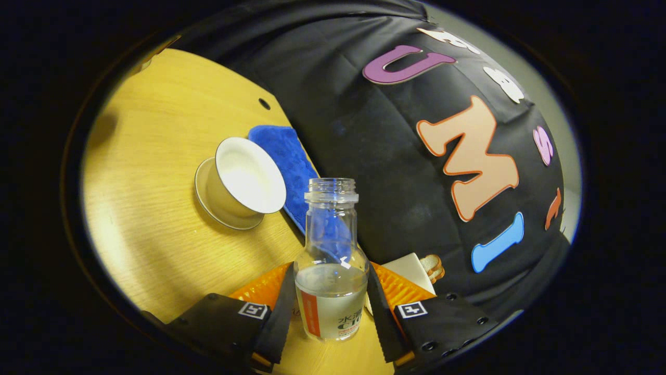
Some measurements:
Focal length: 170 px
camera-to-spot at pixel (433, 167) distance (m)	0.422
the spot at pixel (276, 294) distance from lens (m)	0.081
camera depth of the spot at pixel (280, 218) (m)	0.269
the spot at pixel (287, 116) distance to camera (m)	0.559
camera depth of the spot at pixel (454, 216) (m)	0.413
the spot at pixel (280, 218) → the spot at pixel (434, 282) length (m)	0.392
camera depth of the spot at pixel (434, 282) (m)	0.299
